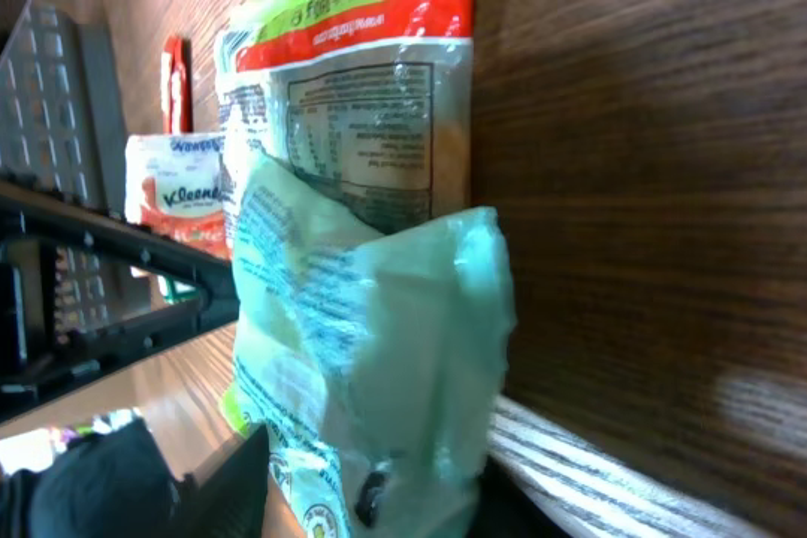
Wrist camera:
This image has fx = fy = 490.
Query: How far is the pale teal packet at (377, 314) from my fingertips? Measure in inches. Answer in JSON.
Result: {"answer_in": 1.2}
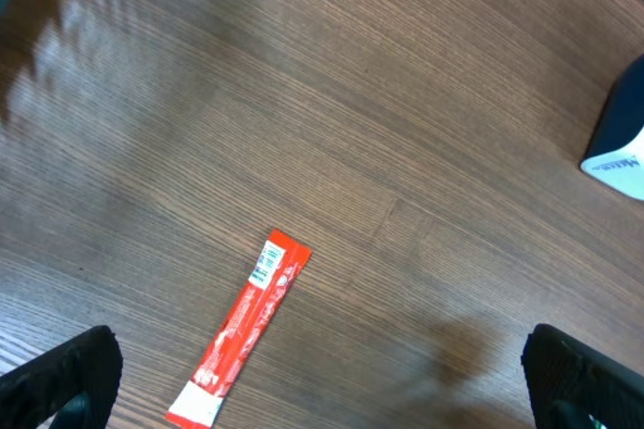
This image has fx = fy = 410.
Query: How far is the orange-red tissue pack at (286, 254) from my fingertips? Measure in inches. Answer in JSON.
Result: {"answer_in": 8.7}
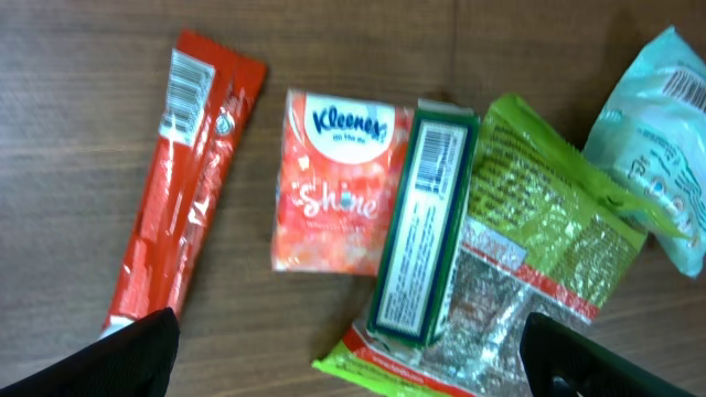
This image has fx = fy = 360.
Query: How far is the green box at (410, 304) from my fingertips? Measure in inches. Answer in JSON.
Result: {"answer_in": 2.1}
